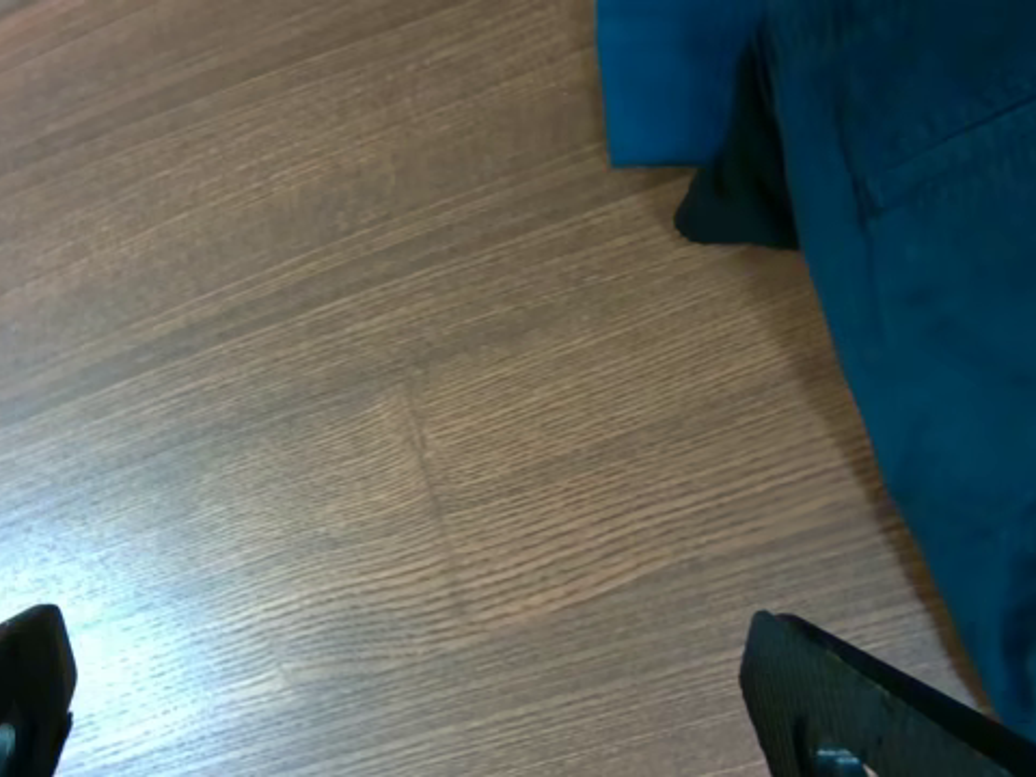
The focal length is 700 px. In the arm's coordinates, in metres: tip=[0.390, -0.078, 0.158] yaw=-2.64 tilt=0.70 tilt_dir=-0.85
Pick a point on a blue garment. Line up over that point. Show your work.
Blue garment: at (672, 42)
Going straight down, the gripper lands at: (506, 598)
Offset right in the picture: about 0.072 m
Offset up in the picture: about 0.217 m
Picture right, in the arm's axes = (cos(yaw), sin(yaw)) = (cos(-2.64), sin(-2.64)) = (-0.877, -0.481)
Picture up, in the arm's axes = (-sin(yaw), cos(yaw)) = (0.481, -0.877)
Move = offset right * picture right + offset up * picture up = 0.072 * (-0.877, -0.481) + 0.217 * (0.481, -0.877) = (0.041, -0.225) m
Goal = tip + move = (0.390, -0.078) + (0.041, -0.225) = (0.431, -0.303) m
Distance to move = sqrt(0.041^2 + (-0.225)^2) = 0.229 m
Lined up before moving (within 0.02 m)? 0.229 >= 0.02, so no
